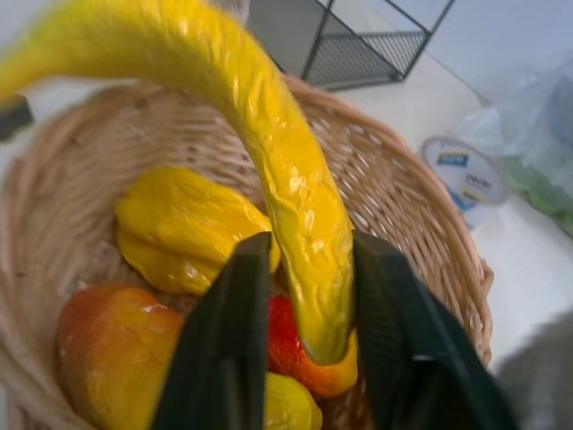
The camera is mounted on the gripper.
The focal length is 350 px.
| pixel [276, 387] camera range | 14 centimeters. |
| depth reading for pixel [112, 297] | 14 centimeters. |
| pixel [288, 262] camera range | 9 centimeters. |
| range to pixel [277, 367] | 16 centimeters. |
